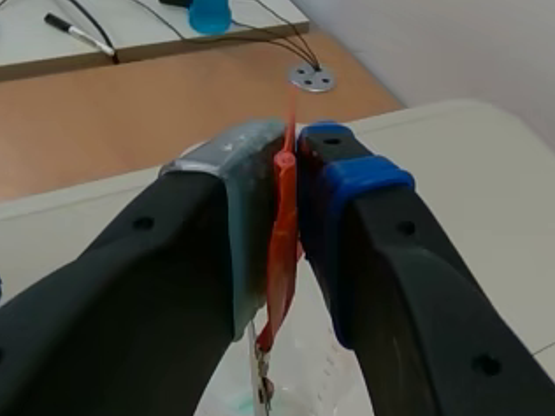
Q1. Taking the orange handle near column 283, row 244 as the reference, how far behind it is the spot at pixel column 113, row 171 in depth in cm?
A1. ~76.6cm

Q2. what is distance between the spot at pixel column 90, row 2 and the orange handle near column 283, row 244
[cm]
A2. ~112.5cm

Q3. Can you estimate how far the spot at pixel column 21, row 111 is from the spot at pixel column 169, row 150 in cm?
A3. ~20.5cm

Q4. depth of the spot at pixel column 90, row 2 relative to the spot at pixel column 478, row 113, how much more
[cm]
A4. ~45.9cm

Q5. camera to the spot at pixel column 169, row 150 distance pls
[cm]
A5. ~93.0cm

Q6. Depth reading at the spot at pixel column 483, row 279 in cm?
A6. ~53.1cm

